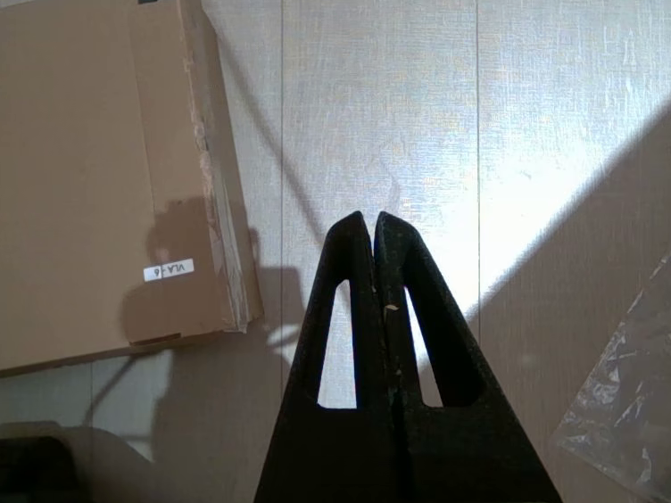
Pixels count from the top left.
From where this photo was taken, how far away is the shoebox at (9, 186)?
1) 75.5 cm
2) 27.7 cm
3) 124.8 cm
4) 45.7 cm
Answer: 4) 45.7 cm
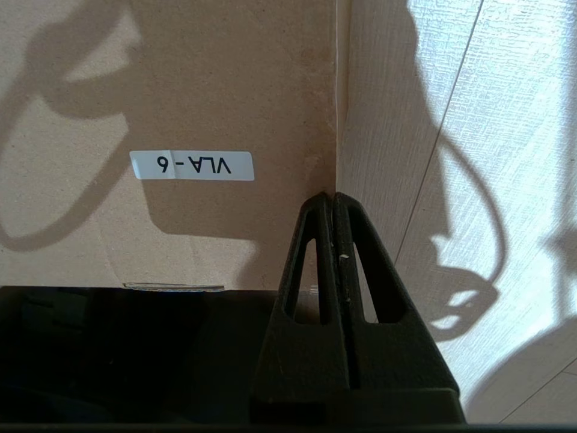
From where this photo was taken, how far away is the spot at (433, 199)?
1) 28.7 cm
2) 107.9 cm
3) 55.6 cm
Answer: 1) 28.7 cm
